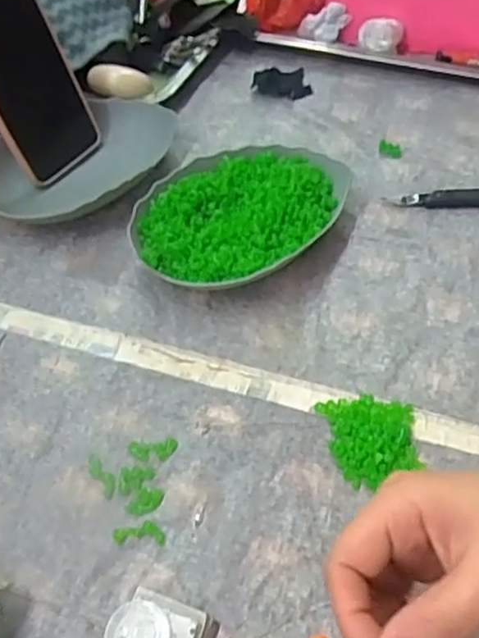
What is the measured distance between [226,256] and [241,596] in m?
0.213

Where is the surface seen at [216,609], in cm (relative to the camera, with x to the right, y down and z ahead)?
(-1.1, 14.2, 30.9)

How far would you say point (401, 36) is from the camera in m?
0.602

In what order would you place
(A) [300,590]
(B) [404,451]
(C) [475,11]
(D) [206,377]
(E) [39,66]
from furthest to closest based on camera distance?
(C) [475,11] → (E) [39,66] → (D) [206,377] → (B) [404,451] → (A) [300,590]

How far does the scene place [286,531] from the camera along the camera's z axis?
332mm

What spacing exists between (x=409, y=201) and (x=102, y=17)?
13.05 inches

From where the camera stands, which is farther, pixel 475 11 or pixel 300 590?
pixel 475 11

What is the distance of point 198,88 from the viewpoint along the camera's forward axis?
603 millimetres

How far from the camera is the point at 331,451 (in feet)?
1.180

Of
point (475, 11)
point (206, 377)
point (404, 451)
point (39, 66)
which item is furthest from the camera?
point (475, 11)

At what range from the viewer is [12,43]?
1.593 feet

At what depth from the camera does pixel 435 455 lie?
35.6 centimetres

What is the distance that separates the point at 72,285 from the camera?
1.485ft

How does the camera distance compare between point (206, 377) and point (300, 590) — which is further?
point (206, 377)

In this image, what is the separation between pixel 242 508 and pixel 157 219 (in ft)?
0.697

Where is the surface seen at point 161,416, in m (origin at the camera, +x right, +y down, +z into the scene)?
(-0.047, 0.059, 0.380)

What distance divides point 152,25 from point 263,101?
0.426ft

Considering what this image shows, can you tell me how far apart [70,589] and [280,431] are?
0.459 feet

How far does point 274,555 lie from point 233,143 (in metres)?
0.352

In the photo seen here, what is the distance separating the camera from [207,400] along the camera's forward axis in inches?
15.23

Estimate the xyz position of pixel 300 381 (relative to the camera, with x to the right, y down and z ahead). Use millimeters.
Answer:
(38, 39, 394)

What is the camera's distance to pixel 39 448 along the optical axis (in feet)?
1.215

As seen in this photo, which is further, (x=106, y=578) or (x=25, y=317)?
(x=25, y=317)
